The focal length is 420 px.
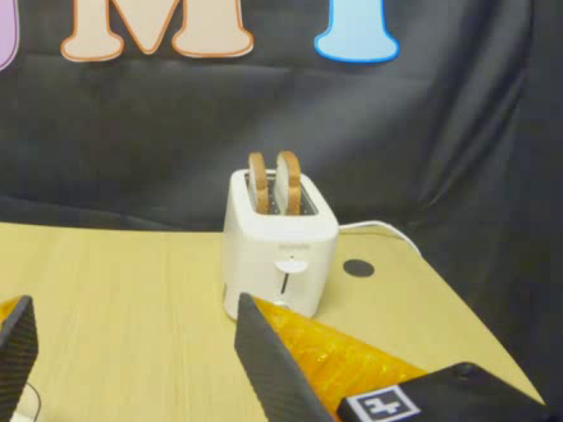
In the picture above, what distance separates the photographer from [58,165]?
73.7 centimetres

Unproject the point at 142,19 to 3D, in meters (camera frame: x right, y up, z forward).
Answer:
(-0.235, 0.391, 0.638)

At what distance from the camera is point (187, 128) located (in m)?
0.754

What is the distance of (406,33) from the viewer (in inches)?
28.89

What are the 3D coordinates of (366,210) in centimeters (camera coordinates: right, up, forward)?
(18.5, -0.4, 88.0)

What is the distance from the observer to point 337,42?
724 mm

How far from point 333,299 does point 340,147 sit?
13.59 inches

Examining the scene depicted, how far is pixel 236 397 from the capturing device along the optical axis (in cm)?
43.4

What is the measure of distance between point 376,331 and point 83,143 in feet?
2.142

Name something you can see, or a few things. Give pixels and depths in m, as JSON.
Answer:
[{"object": "toaster", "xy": [279, 244], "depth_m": 0.484}]

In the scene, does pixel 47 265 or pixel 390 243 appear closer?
pixel 47 265

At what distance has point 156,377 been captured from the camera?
43.6 cm

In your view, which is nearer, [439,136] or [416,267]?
[416,267]

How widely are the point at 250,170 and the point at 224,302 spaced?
21.2 cm

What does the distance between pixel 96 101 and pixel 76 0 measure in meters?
0.228

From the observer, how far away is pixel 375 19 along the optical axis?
71.4 centimetres

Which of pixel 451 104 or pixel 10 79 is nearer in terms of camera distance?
pixel 10 79

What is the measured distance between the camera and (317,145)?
798 millimetres
